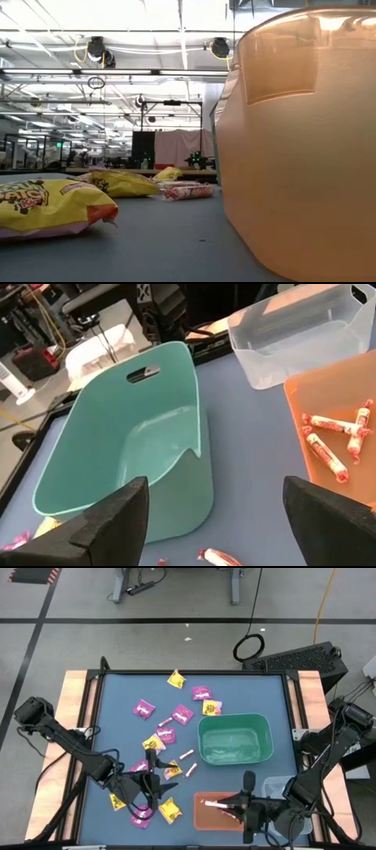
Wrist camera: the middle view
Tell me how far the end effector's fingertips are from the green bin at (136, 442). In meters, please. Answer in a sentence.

From the fingertips, the distance to the green bin at (136, 442) comes to 0.407 m.

